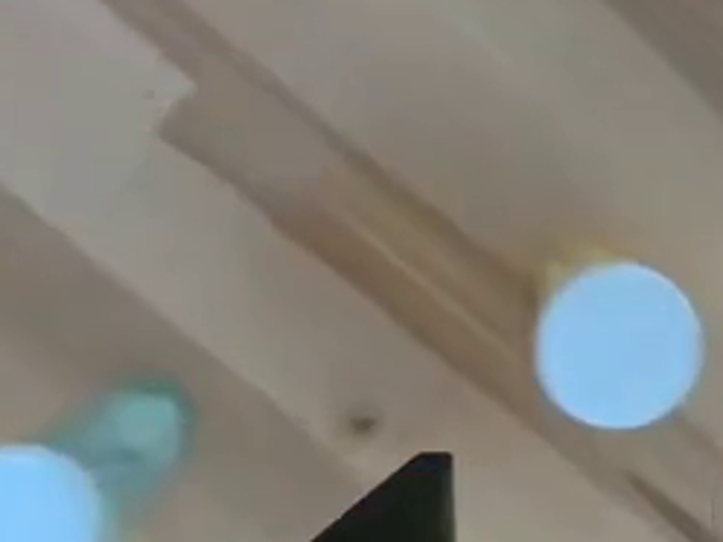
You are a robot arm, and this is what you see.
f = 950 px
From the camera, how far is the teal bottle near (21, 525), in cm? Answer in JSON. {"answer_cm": 16.5}
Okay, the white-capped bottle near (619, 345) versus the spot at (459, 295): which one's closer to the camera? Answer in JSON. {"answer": "white-capped bottle near (619, 345)"}
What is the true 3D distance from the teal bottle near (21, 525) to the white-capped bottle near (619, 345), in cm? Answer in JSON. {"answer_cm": 10.2}
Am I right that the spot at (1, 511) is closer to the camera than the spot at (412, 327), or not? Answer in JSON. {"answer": true}
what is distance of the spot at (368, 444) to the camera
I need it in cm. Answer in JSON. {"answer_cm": 21.7}
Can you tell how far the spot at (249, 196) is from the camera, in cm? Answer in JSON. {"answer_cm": 21.4}
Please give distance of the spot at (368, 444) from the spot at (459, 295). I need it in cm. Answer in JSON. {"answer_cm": 4.0}
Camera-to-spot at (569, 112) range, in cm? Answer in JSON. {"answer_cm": 20.0}
